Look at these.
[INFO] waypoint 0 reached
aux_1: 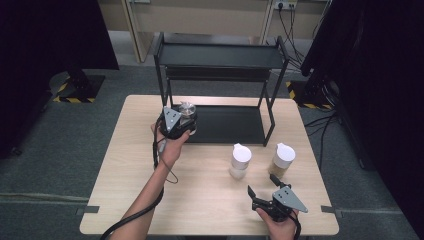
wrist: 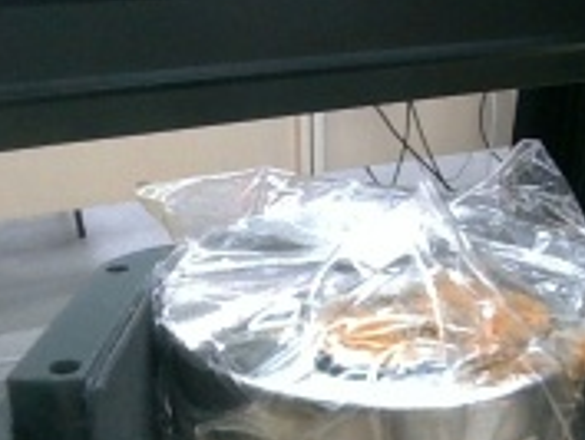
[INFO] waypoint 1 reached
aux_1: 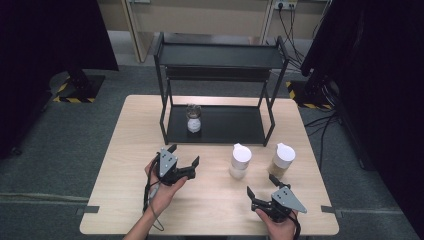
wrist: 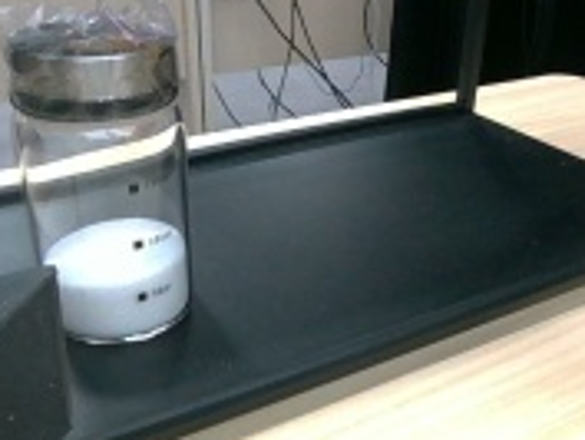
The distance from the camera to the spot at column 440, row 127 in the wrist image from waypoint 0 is 1.72 metres.
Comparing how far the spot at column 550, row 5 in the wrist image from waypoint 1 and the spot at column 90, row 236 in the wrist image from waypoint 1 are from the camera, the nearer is the spot at column 90, row 236 in the wrist image from waypoint 1.
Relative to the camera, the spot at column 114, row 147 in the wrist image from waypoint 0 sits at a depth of 1.48 metres.
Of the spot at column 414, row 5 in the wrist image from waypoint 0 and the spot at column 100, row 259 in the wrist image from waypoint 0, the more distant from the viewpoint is the spot at column 100, row 259 in the wrist image from waypoint 0.
